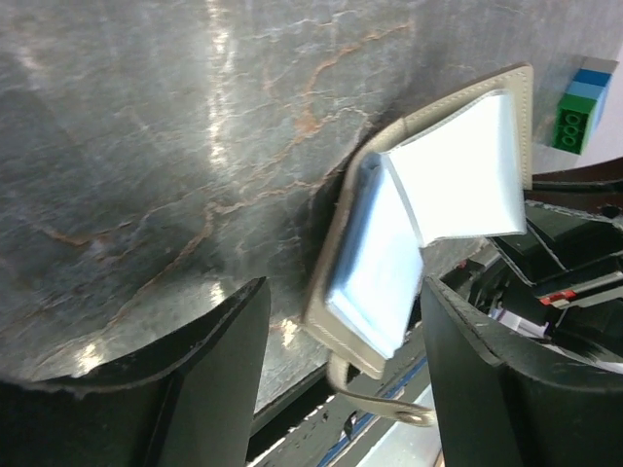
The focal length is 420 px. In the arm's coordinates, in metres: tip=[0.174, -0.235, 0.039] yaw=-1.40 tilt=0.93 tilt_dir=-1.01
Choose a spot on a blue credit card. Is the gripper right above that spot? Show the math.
Blue credit card: at (379, 268)
Spot straight below the gripper: (280, 253)
Error right in the picture ≈ 0.036 m
Error up in the picture ≈ -0.017 m
Picture right, in the arm's axes = (cos(yaw), sin(yaw)) = (cos(-1.40), sin(-1.40)) = (0.170, -0.985)
Picture up, in the arm's axes = (-sin(yaw), cos(yaw)) = (0.985, 0.170)
Move = error right × picture right + error up × picture up = 0.036 × (0.170, -0.985) + (-0.017) × (0.985, 0.170) = (-0.011, -0.038) m
Target = tip + move = (0.174, -0.235) + (-0.011, -0.038) = (0.163, -0.273) m
Length of the move = √((-0.011)² + (-0.038)²) = 0.040 m
Lined up (within 0.02 m)? 0.040 ≥ 0.02, so no
